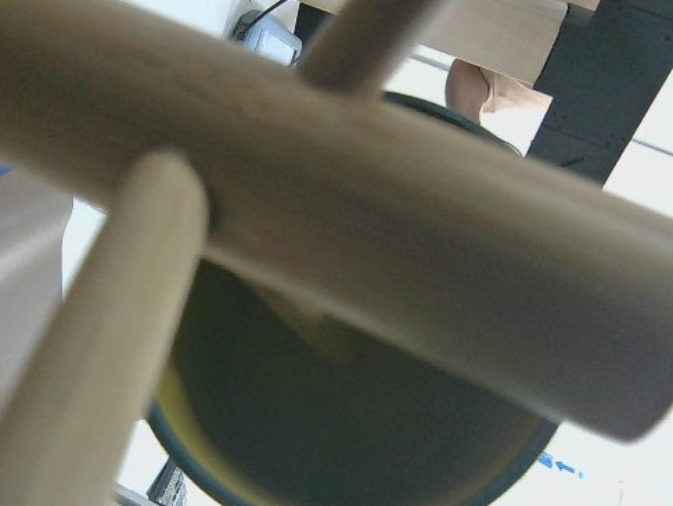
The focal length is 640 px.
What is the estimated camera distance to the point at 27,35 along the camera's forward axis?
0.231ft

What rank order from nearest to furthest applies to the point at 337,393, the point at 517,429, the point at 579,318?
the point at 579,318 → the point at 517,429 → the point at 337,393

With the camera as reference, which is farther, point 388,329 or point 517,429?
point 517,429

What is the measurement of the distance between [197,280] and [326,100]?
0.075 meters

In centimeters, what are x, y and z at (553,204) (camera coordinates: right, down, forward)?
(2.2, -0.5, 6.5)

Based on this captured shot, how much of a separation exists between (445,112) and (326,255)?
0.053 metres

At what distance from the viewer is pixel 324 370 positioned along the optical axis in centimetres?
14.5

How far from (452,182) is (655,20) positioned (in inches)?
34.84

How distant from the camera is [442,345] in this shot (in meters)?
0.068

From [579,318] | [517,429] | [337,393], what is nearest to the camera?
[579,318]

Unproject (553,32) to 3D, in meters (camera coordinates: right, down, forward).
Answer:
(0.291, -0.296, 0.865)

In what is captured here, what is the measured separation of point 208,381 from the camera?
133 mm

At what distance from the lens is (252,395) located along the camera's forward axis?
5.48 inches

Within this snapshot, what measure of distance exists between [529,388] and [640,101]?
0.911 m

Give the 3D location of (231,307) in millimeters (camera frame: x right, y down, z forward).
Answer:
(-23, 12, 143)

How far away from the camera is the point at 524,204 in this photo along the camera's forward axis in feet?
0.210

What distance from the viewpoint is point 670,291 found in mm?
62

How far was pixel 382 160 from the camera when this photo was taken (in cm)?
6.5

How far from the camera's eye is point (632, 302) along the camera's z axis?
0.062m

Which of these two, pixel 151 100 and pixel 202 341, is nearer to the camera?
pixel 151 100

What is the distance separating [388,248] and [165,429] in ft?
0.216

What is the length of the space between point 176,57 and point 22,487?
4.5 cm

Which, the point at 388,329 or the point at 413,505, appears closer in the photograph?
the point at 388,329
